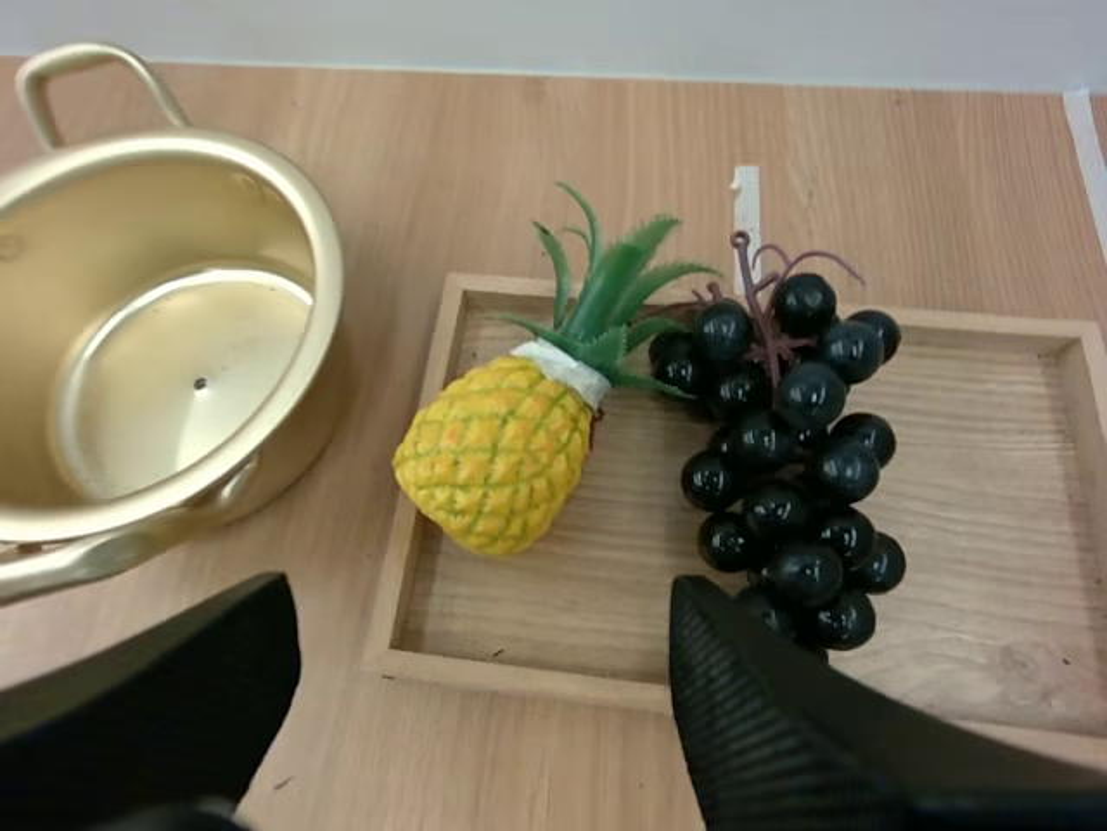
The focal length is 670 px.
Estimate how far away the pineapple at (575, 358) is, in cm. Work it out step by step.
Physical span ≈ 12.1 cm
Endpoints: (461, 544), (663, 217)
Span in the image = sqrt((663 - 461)^2 + (544 - 217)^2) = 384 px
Depth = focal length * physical span / span in the image = 670 * 12.1 / 384 = 21.1 cm
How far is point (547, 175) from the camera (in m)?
0.333
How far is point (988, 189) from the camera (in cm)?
31.7
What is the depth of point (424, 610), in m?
0.243
